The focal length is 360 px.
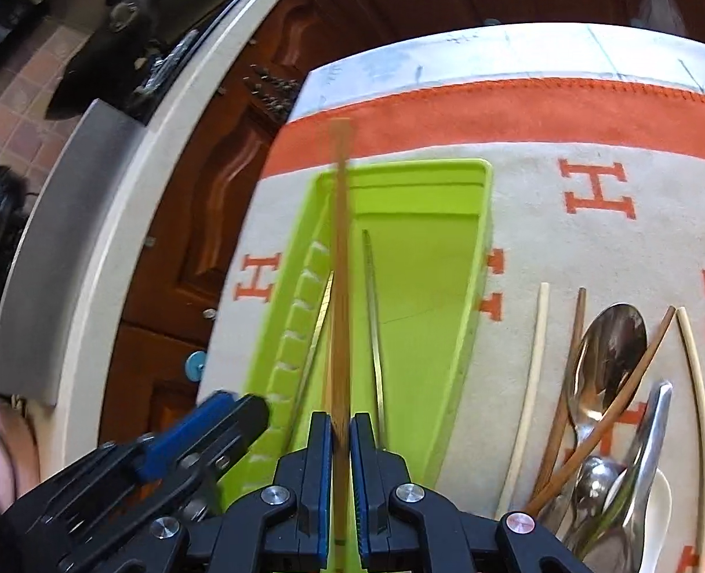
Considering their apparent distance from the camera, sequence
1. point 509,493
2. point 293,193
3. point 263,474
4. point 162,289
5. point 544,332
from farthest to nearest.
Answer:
1. point 162,289
2. point 293,193
3. point 263,474
4. point 544,332
5. point 509,493

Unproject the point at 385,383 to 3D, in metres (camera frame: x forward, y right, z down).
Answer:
(0.202, 0.019, 0.056)

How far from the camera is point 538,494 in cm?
13.7

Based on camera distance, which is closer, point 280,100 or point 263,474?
point 263,474

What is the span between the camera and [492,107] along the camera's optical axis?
238 millimetres

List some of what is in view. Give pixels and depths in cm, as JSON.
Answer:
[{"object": "orange-lettered cloth", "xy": [595, 196], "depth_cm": 17.7}]

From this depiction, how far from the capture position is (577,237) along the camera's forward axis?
0.578ft

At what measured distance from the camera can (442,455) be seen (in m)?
0.164

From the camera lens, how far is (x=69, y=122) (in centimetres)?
61.9

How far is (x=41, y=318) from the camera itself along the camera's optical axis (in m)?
0.264

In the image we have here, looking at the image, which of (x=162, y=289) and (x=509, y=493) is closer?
(x=509, y=493)

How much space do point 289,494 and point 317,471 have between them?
0.039ft

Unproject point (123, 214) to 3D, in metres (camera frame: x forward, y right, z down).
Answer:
(0.305, -0.230, -0.082)

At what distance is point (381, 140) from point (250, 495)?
27.5cm

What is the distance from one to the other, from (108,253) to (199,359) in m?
0.177

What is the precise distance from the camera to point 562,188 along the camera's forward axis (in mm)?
190

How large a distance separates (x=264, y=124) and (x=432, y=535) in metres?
0.559

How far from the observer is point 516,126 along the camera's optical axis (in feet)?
0.728
